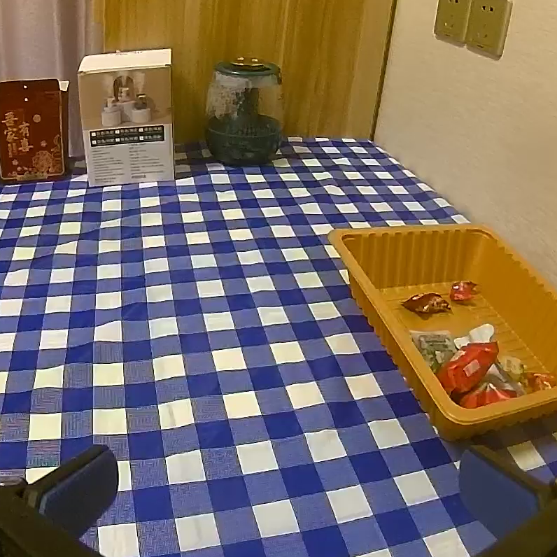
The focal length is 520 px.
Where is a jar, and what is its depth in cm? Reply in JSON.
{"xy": [246, 90], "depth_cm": 74.8}
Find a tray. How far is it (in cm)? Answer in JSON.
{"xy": [394, 264], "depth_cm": 58.1}
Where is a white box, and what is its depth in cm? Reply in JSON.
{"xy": [126, 87], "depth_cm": 66.1}
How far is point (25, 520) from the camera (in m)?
0.076
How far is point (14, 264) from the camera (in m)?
0.569
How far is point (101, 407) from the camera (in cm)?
41.9
